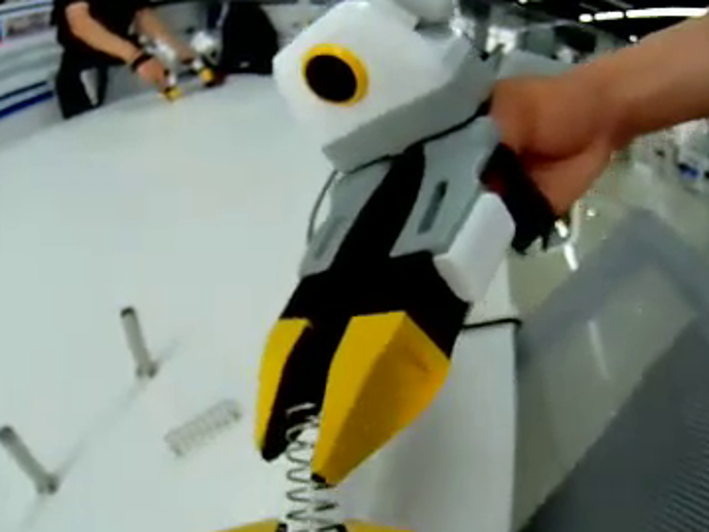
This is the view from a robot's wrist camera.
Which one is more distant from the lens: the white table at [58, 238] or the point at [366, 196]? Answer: the white table at [58, 238]
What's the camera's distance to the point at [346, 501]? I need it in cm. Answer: 21.2 cm
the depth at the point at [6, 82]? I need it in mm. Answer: 1542 mm
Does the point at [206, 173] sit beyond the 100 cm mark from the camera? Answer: no
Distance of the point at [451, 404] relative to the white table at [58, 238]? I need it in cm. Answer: 47.6 cm
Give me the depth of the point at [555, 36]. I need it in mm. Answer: 4714 mm
